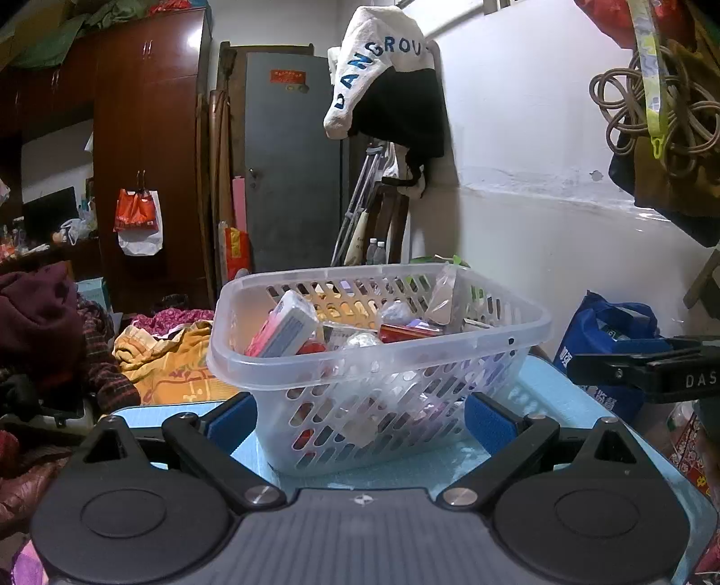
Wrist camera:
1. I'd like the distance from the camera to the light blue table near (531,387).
Approximately 38.4 cm.
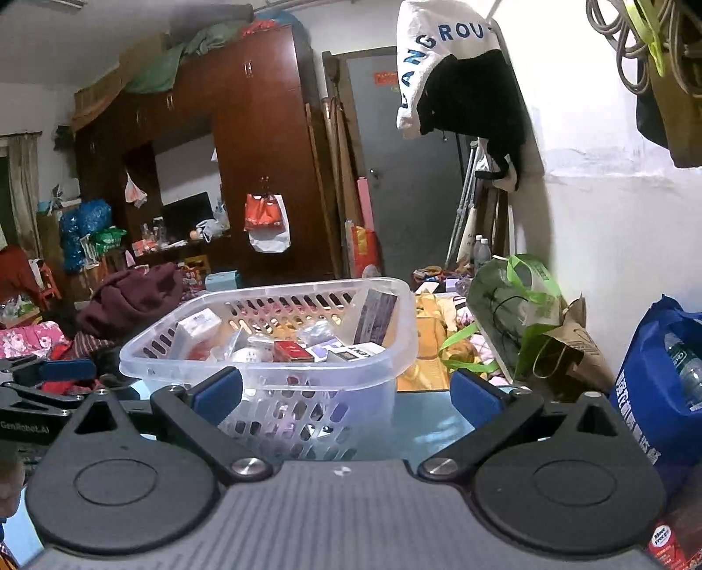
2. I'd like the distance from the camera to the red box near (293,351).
Approximately 32.7 cm.
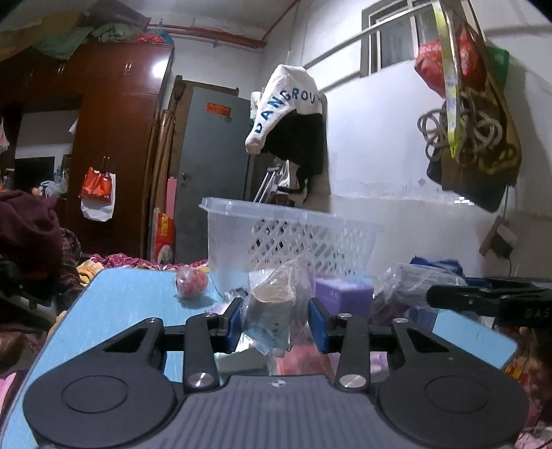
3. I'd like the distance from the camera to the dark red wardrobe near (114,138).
Approximately 184.1 cm.
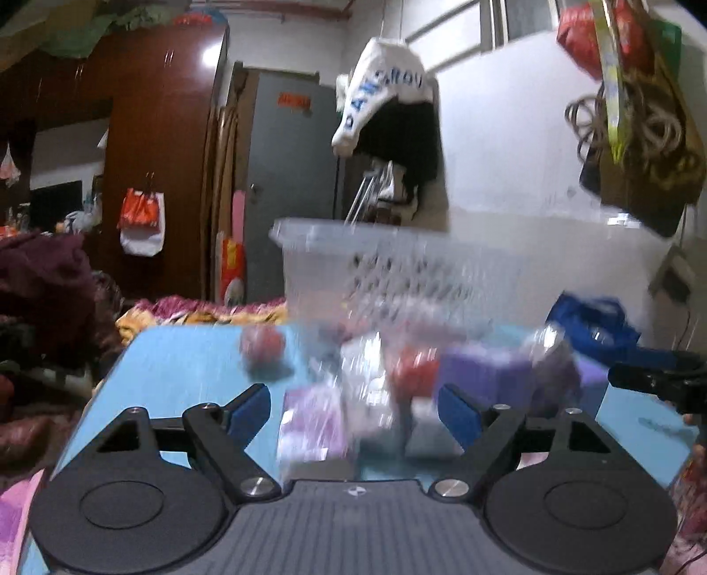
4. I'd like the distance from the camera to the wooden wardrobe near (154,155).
Approximately 178.0 cm.
